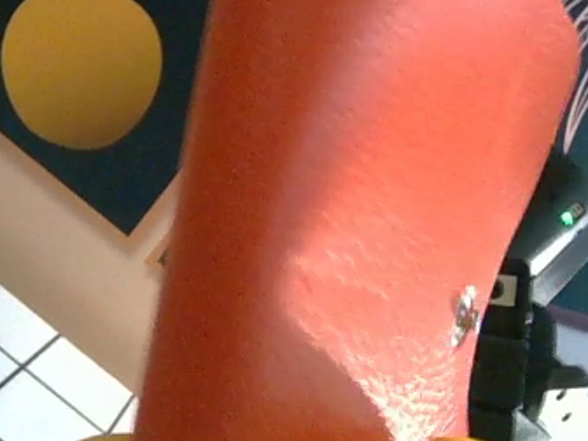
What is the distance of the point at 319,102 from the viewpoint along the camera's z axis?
70 millimetres

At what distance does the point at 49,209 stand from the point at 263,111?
2.424 ft

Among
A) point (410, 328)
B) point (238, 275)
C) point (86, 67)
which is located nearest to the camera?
point (238, 275)

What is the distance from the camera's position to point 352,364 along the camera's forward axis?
7.9cm

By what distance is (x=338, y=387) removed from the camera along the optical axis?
0.254ft

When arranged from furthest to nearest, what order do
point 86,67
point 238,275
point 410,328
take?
1. point 86,67
2. point 410,328
3. point 238,275

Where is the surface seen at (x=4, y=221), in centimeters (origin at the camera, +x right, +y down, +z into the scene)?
(-32.3, 0.1, 75.8)

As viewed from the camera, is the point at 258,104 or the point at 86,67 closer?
the point at 258,104

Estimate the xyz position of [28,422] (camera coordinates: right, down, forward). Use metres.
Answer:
(-0.223, 0.170, 0.571)

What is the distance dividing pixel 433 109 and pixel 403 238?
0.053 feet

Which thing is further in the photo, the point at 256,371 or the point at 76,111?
the point at 76,111

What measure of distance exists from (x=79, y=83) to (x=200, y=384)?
728mm

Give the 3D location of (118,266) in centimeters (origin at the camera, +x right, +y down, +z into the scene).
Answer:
(-19.5, 5.1, 76.2)

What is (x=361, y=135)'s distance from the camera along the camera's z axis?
0.075 metres

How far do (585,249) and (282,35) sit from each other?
25.9cm

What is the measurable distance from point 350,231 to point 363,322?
0.037ft

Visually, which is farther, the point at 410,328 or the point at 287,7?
the point at 410,328

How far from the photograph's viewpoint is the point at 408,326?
0.088 m

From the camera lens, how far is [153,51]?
28.85 inches

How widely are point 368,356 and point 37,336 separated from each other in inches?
26.34

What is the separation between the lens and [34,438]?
560mm

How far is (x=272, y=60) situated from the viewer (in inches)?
2.66

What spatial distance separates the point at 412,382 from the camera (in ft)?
0.296
